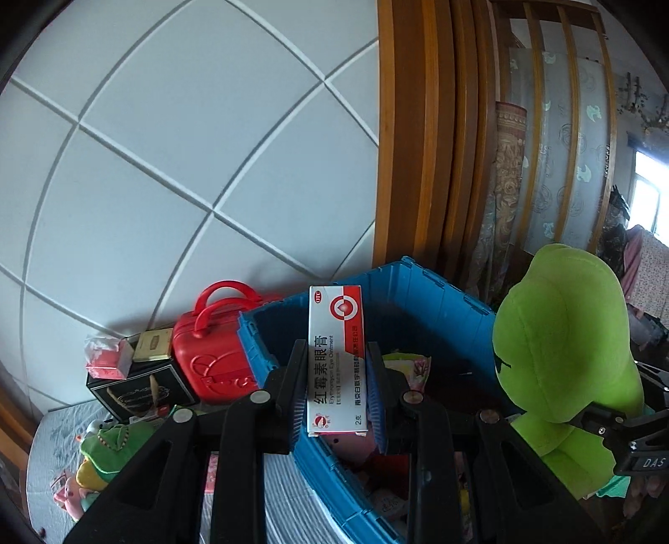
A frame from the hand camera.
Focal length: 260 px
- How far is it from the spot at column 341, row 91 over to the spot at column 328, row 325, in m?
- approx. 0.671 m
- The spot at column 403, row 277 — depth, in m?
- approx. 0.611 m
- depth of the spot at column 464, row 287
Measure in m.
- approx. 1.054 m
- How much farther away does the spot at column 453, row 274 sit than the spot at column 328, row 325, in m?
- approx. 0.823 m
